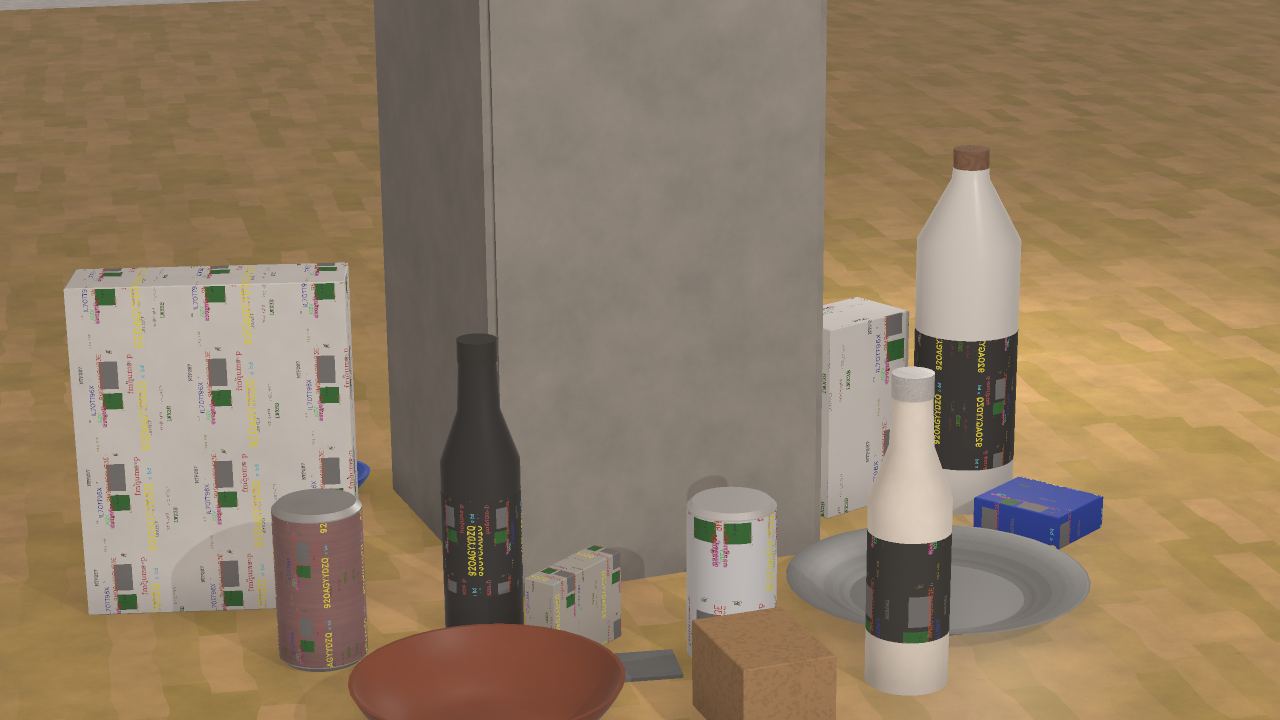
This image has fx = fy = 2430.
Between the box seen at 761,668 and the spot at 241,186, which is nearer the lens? box seen at 761,668
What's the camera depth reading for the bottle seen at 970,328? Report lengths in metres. 2.05
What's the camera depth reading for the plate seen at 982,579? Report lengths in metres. 1.94
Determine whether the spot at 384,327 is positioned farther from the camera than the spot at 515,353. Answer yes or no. Yes
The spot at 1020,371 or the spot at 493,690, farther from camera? spot at 1020,371
